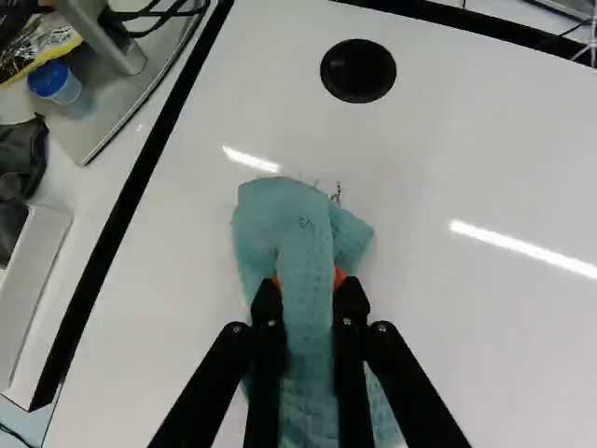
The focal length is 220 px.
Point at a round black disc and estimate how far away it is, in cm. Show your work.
Pixel: (358, 70)
Edges: (320, 70), (395, 70)
Apparent size = 395 − 320 = 75 px
Real size ≈ 8.9 cm
Depth = focal length × real size ÷ apparent size = 220 × 8.9 ÷ 75 = 26.1 cm
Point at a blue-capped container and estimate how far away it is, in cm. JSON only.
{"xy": [57, 81], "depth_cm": 29.0}
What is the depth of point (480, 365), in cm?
20.0
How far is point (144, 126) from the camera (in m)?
0.32
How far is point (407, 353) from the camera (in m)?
0.11
